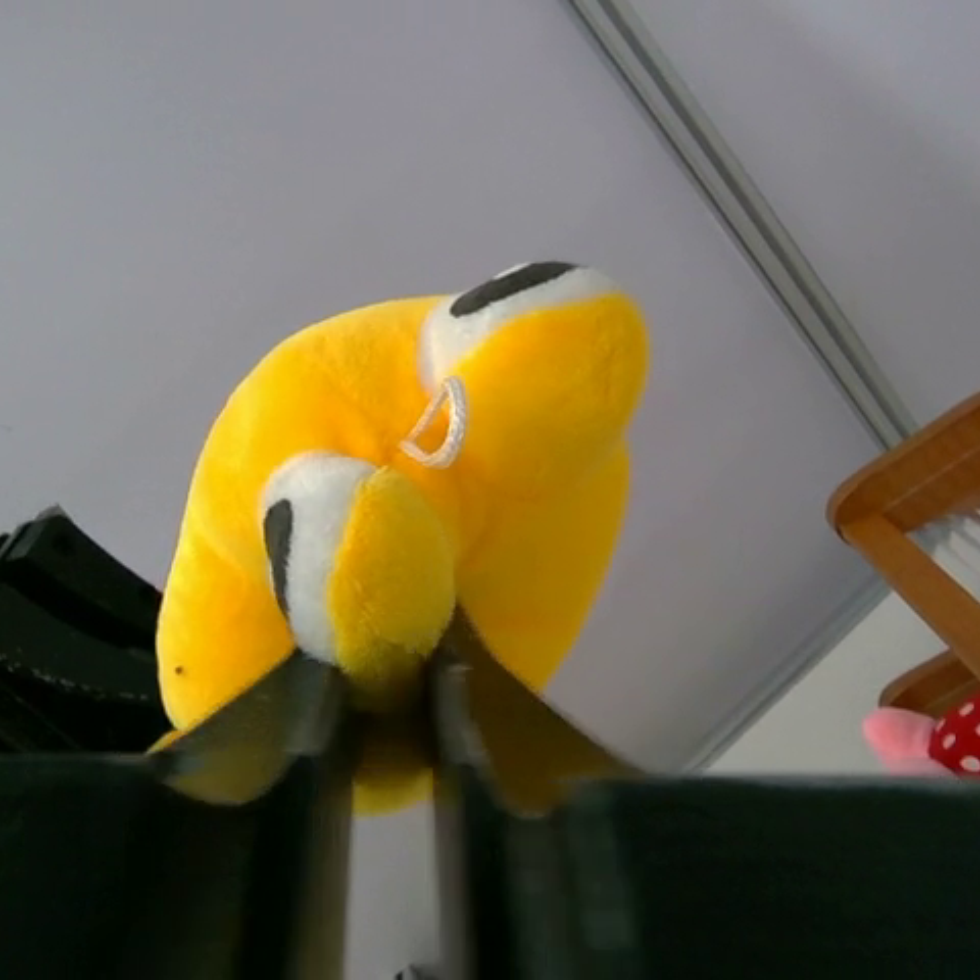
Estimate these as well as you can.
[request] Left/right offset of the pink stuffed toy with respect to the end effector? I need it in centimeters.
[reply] 25.8 centimeters to the right
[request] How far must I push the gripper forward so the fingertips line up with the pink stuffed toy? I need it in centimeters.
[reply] about 6.4 centimeters
